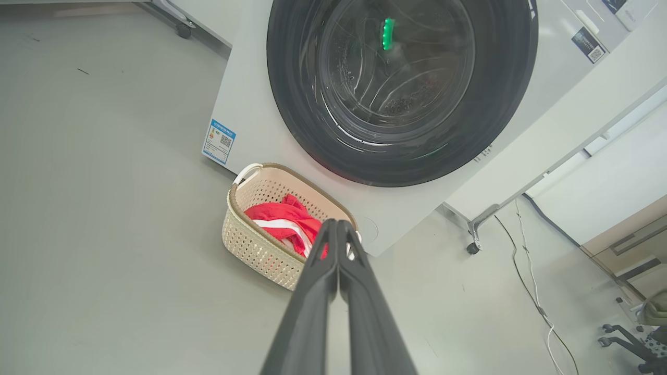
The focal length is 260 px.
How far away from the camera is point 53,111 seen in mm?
522

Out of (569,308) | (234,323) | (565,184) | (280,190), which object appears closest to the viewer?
(234,323)

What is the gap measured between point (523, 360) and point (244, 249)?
3.250 ft

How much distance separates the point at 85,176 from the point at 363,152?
1.768 feet

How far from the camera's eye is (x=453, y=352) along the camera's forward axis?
2.205 feet

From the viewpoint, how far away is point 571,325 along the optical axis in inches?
49.88

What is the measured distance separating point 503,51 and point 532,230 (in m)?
2.341

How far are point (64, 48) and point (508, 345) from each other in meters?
1.627

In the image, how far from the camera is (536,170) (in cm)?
103.1

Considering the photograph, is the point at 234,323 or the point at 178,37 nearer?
the point at 234,323

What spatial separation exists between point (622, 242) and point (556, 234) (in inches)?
30.19

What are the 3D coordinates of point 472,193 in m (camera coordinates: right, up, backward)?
(0.630, -0.052, -1.165)

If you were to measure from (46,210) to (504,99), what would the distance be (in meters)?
0.775

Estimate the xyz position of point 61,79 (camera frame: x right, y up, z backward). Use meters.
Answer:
(-0.665, 0.252, -0.591)

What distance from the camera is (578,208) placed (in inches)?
104.58

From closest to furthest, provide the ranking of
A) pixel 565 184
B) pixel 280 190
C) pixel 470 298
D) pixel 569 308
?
pixel 280 190 < pixel 470 298 < pixel 569 308 < pixel 565 184

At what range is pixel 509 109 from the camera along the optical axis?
1.386 feet

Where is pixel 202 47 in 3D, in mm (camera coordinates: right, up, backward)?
(-572, 588, -1106)

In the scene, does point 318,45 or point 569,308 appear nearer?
point 318,45

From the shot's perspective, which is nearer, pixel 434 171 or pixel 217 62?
pixel 434 171

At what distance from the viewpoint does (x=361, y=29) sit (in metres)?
0.465

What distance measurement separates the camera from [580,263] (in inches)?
92.65

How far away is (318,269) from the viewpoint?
3.35 inches
